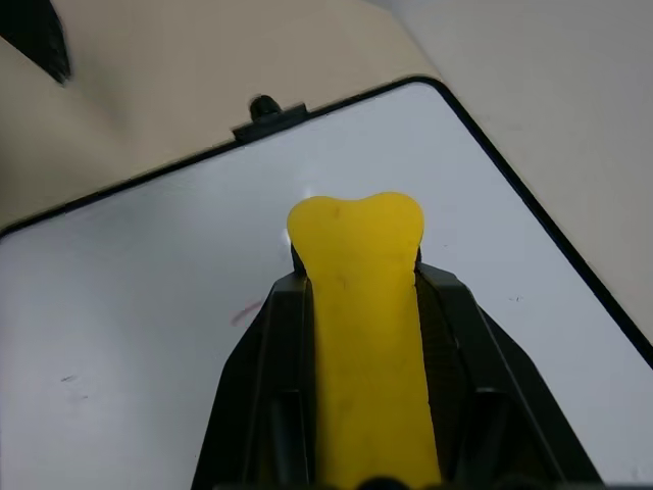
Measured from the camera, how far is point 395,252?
100mm

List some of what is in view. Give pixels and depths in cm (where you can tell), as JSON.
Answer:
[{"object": "stroke", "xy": [245, 311]}, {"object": "yellow eraser", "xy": [358, 327], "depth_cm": 8.9}]

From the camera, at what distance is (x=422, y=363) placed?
85 mm

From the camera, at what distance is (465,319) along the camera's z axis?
7.4cm

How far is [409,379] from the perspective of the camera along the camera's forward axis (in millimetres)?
83

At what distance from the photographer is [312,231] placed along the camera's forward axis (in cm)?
10.4

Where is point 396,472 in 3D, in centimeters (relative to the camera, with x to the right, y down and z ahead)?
(1.5, 4.4, 7.7)

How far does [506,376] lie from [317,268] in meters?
0.048

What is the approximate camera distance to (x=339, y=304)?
0.091m

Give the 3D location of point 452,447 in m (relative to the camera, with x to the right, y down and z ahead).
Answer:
(0.023, 0.036, 0.071)

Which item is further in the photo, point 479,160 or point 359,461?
point 479,160

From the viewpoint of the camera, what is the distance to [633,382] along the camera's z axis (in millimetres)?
109

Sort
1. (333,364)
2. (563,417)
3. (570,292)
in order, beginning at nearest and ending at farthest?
(563,417), (333,364), (570,292)

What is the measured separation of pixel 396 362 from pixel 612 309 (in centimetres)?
7.7

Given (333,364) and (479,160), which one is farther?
(479,160)

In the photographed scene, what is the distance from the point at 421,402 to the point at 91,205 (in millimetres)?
126

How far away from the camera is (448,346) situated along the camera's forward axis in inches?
2.77

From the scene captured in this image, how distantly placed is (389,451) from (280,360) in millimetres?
31
